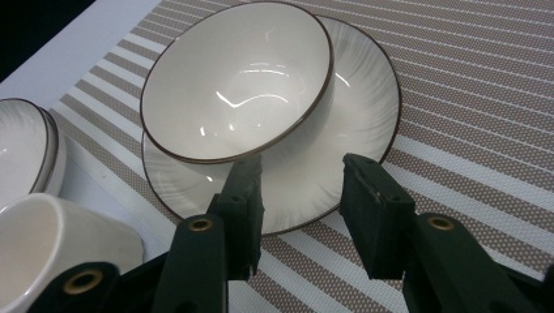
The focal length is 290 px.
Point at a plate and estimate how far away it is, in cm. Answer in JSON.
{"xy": [353, 125], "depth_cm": 19.7}
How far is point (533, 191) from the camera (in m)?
0.158
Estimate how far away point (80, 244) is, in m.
0.148
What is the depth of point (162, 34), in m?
0.324
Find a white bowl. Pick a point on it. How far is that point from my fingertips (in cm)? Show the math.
Where the fingertips would meet: at (299, 173), depth ≈ 11.2 cm
White bowl: at (239, 78), depth ≈ 21.4 cm
Ahead = object depth − fingertip depth = 21.4 − 11.2 = 10.2 cm
Right of the fingertips ≈ -3.7 cm
Down from the fingertips ≈ -6.5 cm
Distance = √(ahead² + right² + down²) = √(10.2² + (-3.7)² + (-6.5)²) = 12.6 cm
